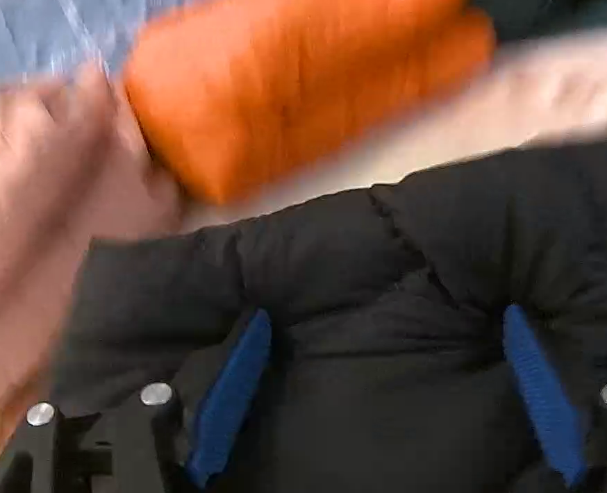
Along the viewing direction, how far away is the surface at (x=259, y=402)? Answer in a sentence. From the lens, the surface at (x=259, y=402) is about 10.2 centimetres away.
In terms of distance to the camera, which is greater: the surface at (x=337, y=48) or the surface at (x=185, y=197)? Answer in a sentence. Between the surface at (x=337, y=48) and the surface at (x=185, y=197), the greater distance from the camera belongs to the surface at (x=185, y=197).
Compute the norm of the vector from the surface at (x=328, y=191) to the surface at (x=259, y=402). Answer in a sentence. The vector from the surface at (x=328, y=191) to the surface at (x=259, y=402) has a length of 14.6 centimetres.
